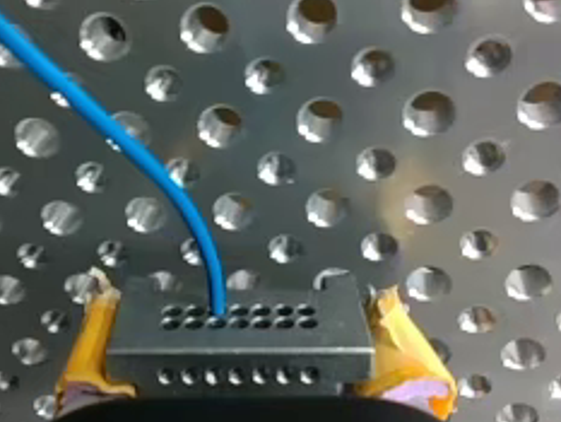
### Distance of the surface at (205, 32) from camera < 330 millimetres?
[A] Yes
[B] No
A

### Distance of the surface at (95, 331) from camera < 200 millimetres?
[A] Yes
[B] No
A

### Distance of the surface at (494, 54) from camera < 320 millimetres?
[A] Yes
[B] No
A

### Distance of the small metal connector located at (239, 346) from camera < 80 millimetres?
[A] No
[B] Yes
A

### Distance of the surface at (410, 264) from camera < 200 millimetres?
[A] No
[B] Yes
B

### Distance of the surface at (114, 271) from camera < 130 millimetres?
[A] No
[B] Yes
A

